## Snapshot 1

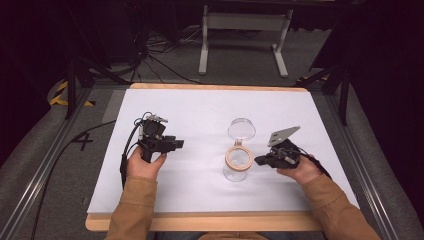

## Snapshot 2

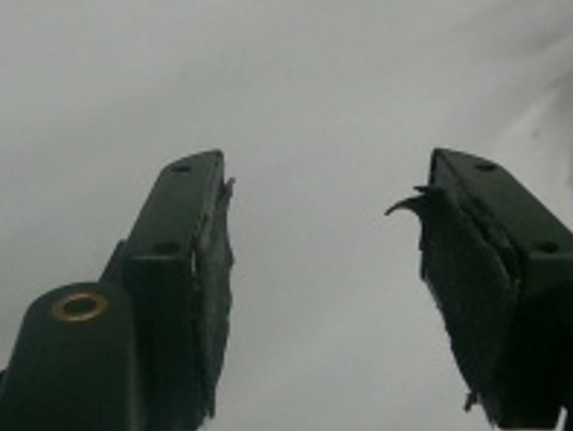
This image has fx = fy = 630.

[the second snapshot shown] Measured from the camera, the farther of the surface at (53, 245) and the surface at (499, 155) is the surface at (499, 155).
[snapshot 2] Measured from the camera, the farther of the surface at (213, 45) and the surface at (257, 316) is the surface at (213, 45).
